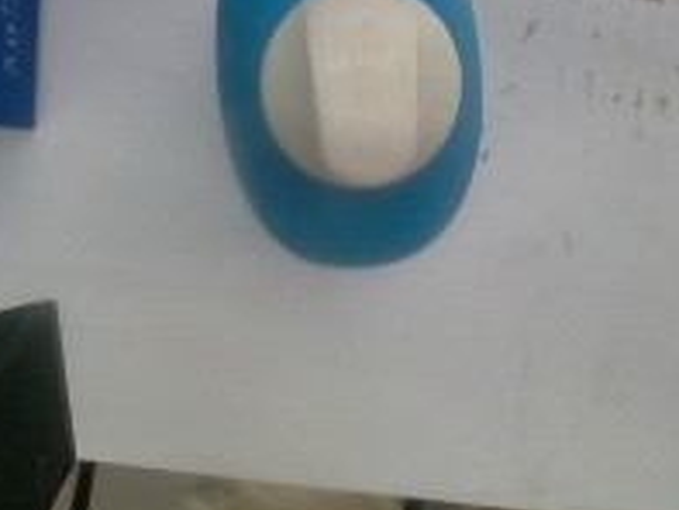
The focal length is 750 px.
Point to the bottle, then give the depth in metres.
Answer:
(349, 63), 0.115 metres

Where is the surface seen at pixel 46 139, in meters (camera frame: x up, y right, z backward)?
(0.047, -0.120, -0.306)

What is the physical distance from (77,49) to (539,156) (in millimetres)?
194

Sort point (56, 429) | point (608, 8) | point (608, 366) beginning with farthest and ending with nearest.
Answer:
point (608, 366), point (608, 8), point (56, 429)

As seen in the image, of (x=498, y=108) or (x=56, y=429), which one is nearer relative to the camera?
(x=56, y=429)

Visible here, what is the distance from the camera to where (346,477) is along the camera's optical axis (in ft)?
1.09

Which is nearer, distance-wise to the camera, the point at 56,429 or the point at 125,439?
the point at 56,429

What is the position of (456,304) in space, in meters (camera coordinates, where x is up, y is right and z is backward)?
(-0.022, 0.050, -0.325)

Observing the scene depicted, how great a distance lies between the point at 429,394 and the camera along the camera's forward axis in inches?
12.98

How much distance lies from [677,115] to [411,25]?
240 millimetres

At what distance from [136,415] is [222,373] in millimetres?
43

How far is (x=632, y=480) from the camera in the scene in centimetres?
34.1

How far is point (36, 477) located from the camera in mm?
86

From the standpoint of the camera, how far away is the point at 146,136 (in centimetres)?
30.8

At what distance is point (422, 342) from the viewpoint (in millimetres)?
326

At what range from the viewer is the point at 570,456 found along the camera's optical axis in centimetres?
33.7

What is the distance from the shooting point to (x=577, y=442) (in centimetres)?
33.7
